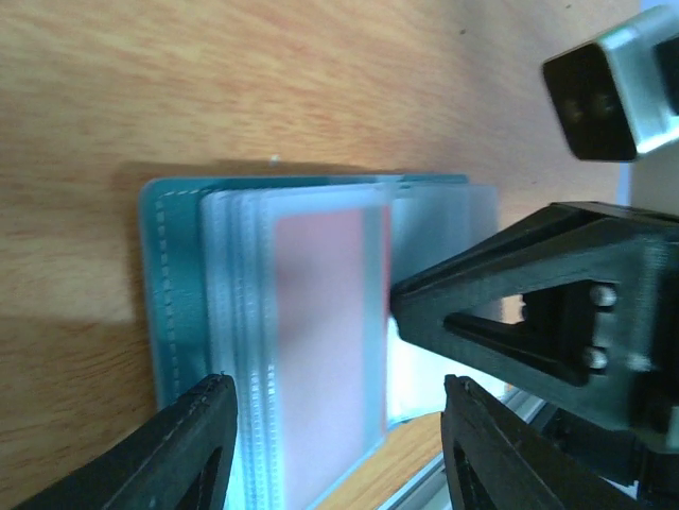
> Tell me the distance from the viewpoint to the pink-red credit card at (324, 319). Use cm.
Roughly 11.9 cm from the viewpoint.
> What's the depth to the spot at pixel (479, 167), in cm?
It's about 21.9 cm away.
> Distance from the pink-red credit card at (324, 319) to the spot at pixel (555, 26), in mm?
It's about 294 mm.
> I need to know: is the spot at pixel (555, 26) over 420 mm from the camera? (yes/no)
No
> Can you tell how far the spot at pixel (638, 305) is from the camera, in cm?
Roughly 11.8 cm from the viewpoint.
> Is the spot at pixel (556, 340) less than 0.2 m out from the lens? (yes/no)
Yes
